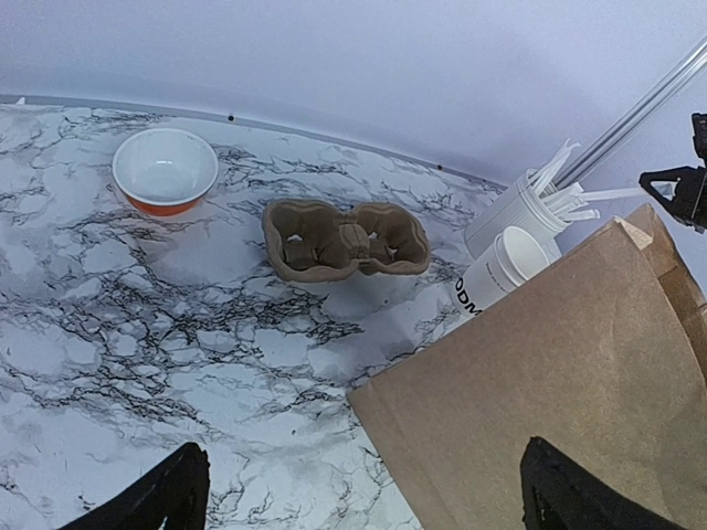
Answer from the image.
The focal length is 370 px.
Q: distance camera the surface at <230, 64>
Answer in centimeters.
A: 45.0 centimeters from the camera.
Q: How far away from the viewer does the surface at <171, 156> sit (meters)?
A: The depth is 0.382 meters.
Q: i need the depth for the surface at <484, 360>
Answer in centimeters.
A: The camera is 21.7 centimeters from the surface at <484, 360>.
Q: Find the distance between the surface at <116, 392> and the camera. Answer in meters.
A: 0.269 meters.
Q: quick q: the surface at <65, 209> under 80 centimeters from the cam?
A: yes
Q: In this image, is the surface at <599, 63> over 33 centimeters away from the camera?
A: yes
